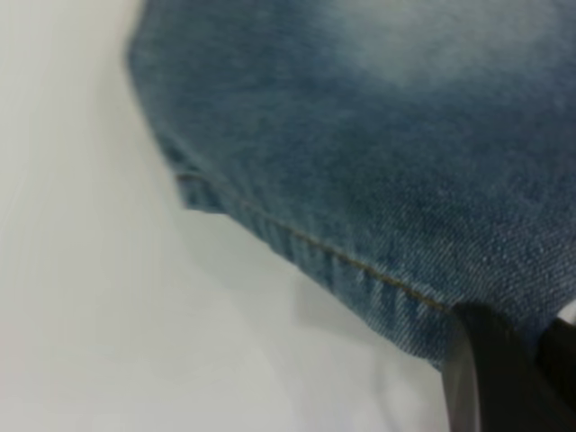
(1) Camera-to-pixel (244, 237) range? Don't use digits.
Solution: twenty-nine centimetres
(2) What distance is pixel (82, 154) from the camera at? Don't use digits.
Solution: thirty centimetres
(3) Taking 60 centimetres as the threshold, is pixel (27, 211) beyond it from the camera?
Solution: no
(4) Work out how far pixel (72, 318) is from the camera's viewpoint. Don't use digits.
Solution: thirty-two centimetres
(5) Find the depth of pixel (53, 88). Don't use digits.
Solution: twenty-nine centimetres
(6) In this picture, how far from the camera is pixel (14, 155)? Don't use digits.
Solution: thirty centimetres
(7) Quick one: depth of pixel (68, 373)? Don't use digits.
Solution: thirty-two centimetres
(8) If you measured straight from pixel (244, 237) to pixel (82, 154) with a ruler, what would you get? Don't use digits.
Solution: ten centimetres
